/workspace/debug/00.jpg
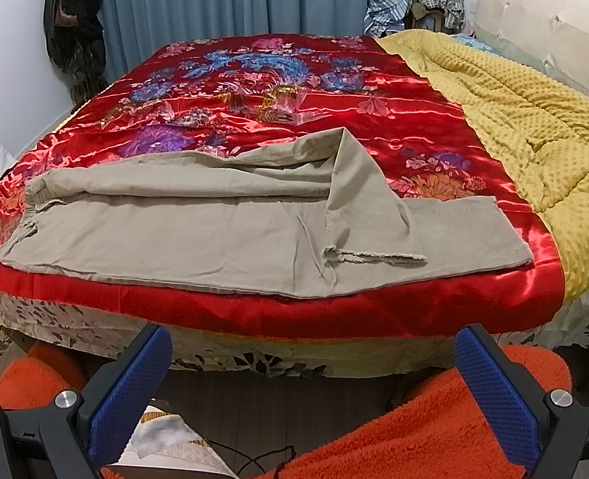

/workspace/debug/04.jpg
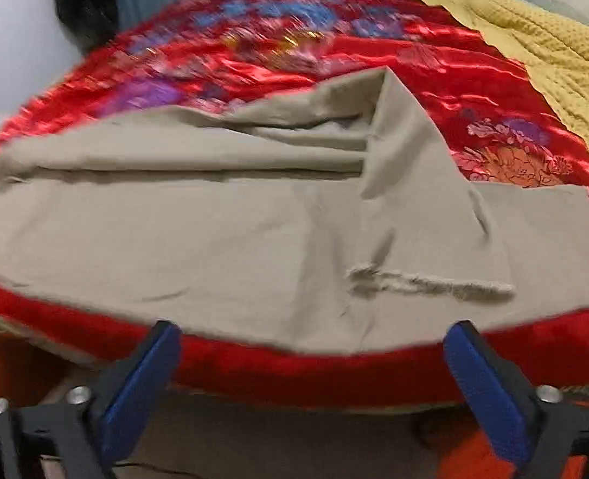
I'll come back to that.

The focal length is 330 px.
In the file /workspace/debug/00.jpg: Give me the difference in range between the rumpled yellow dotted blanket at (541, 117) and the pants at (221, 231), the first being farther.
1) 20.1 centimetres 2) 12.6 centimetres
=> 1) 20.1 centimetres
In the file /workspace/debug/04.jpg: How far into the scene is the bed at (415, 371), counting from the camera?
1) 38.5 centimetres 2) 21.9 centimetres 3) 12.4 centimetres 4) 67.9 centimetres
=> 2) 21.9 centimetres
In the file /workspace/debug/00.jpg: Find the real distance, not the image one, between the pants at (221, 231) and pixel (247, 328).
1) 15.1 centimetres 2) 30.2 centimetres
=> 1) 15.1 centimetres
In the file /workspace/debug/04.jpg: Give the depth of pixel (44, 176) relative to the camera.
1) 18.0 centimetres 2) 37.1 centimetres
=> 2) 37.1 centimetres
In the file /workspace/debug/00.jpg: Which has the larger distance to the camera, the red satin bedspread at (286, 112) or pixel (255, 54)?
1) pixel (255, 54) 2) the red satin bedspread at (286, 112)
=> 1) pixel (255, 54)
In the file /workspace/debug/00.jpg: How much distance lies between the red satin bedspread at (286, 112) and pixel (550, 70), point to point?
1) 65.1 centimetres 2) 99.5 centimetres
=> 2) 99.5 centimetres
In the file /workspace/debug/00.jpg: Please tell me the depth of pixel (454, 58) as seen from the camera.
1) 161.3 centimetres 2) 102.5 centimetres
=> 2) 102.5 centimetres
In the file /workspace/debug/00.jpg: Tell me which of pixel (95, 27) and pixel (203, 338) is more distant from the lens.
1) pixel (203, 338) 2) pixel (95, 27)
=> 2) pixel (95, 27)
